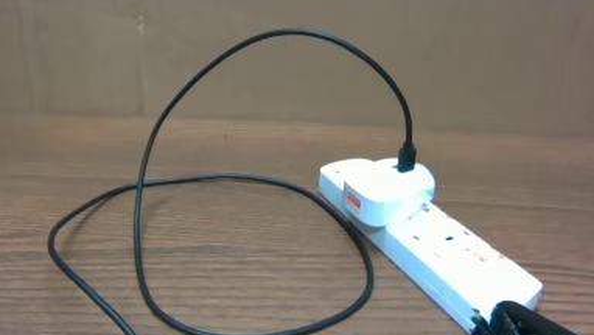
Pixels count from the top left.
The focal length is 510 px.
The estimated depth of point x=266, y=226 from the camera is 17.2 inches.
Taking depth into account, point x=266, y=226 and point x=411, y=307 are 5.3 inches apart.
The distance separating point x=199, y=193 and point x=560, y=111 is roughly 17.5 inches.
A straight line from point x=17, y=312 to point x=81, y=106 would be 14.0 inches long.
